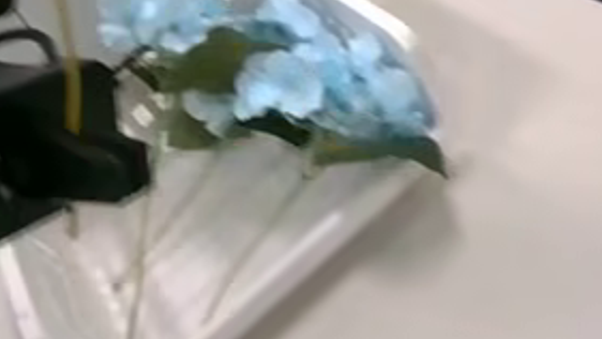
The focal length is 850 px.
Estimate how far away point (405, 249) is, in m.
0.657
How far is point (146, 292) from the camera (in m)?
0.737
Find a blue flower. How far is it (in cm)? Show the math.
Position in the image: (266, 82)
Edge pixels: (235, 87), (321, 84)
Size in the image = √((321 − 235)² + (87 − 84)²) = 86 px
True size ≈ 7.0 cm
Distance = focal length × true size ÷ size in the image = 850 × 7.0 ÷ 86 = 69.2 cm
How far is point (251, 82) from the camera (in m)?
0.654
